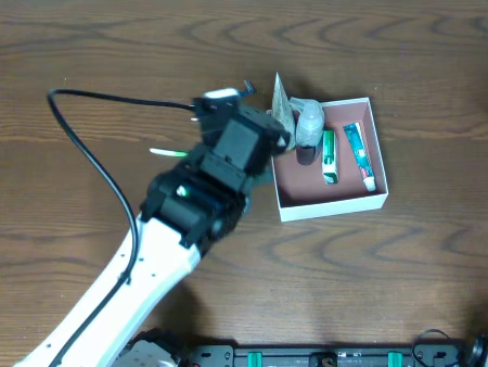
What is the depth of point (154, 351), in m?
0.667
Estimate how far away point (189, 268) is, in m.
0.472
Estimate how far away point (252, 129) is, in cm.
49.7
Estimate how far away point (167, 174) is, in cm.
50.0
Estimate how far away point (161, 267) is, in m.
0.445
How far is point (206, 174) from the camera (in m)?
0.522
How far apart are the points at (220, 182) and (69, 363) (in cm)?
21.3
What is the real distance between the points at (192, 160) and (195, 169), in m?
0.014
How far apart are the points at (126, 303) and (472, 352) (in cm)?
50.9
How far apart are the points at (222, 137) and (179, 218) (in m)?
0.097
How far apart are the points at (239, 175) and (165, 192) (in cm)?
7.7
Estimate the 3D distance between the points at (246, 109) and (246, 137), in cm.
5.0
